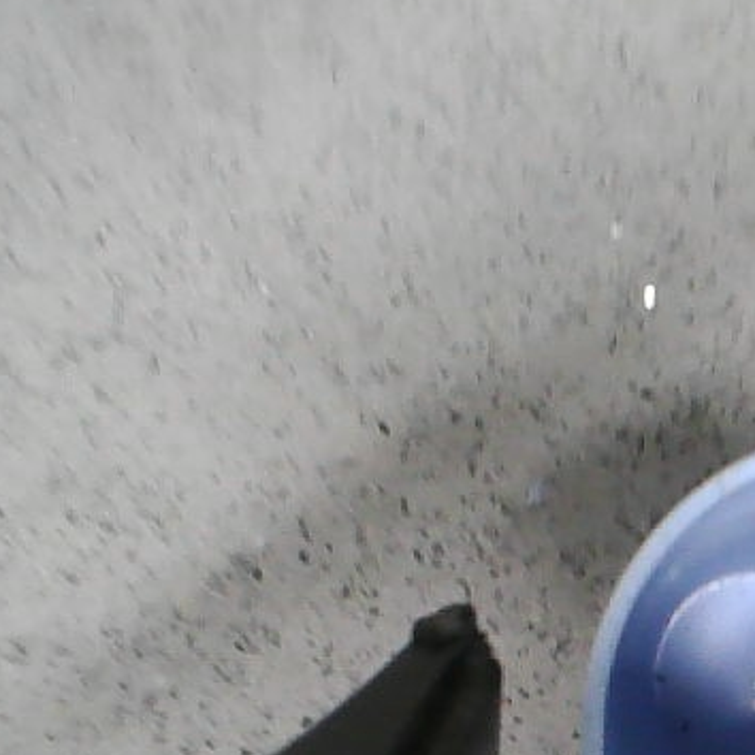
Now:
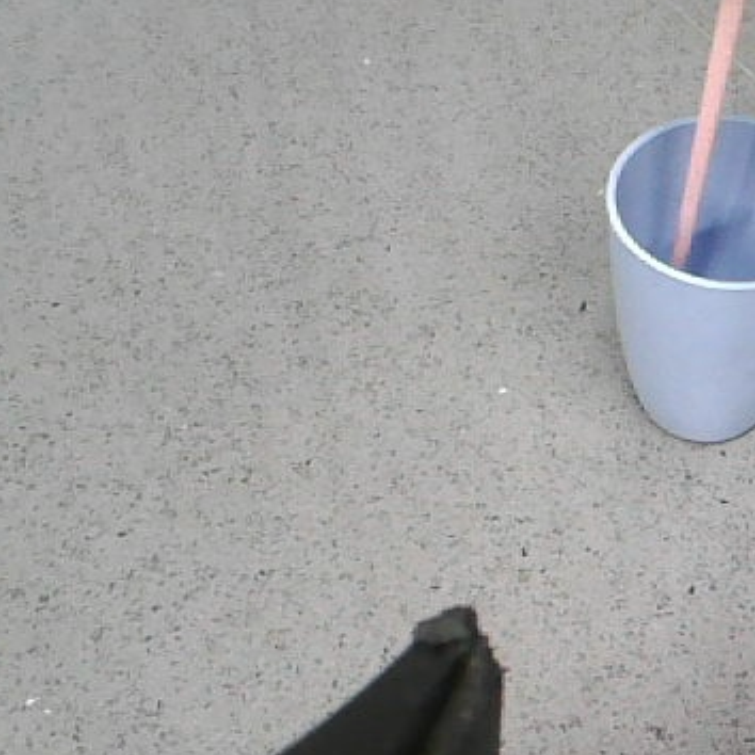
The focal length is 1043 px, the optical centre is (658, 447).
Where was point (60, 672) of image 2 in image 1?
out of view
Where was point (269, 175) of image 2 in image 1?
out of view
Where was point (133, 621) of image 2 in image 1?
out of view
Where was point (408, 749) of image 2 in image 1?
on the gripper
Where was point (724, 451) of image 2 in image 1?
out of view
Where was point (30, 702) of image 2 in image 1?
out of view
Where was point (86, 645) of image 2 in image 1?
out of view
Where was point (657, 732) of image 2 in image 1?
out of view
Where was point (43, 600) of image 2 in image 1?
out of view
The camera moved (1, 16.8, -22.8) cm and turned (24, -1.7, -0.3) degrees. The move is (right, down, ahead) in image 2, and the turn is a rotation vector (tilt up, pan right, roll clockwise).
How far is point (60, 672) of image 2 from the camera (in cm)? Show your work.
In image 1: out of view, so can't triangulate
Depth by eye ≈ 35.0 cm
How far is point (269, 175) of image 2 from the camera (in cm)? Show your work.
In image 1: out of view, so can't triangulate
Depth by eye ≈ 48.3 cm
